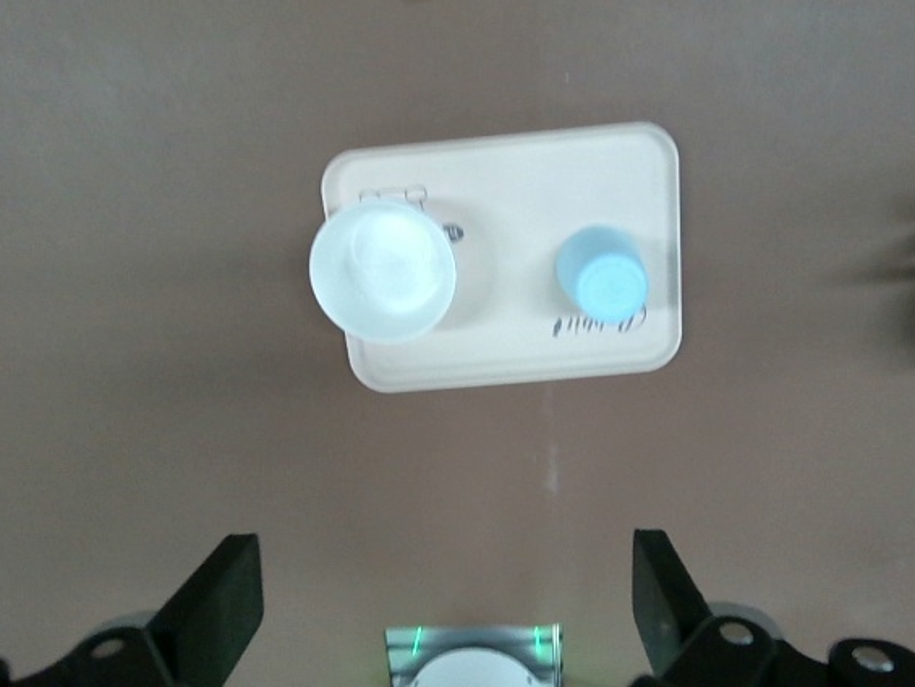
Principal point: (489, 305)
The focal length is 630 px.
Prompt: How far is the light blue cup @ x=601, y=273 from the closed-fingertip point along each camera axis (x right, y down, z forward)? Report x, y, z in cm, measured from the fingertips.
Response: 9.4, -8.6, 30.5

